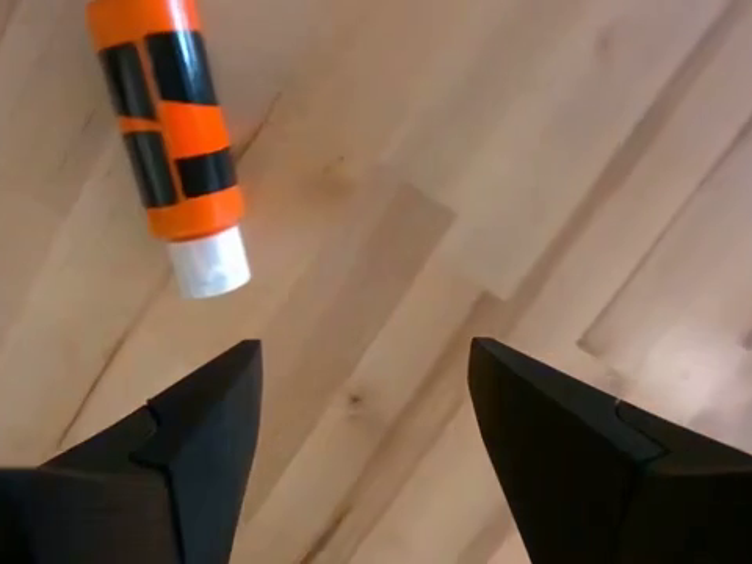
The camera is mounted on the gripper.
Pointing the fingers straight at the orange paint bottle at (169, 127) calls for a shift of 61 millimetres to the left and 43 millimetres up.
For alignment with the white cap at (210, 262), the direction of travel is left.
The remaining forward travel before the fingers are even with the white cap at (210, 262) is 74 millimetres.
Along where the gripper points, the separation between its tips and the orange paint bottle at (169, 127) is 71 millimetres.
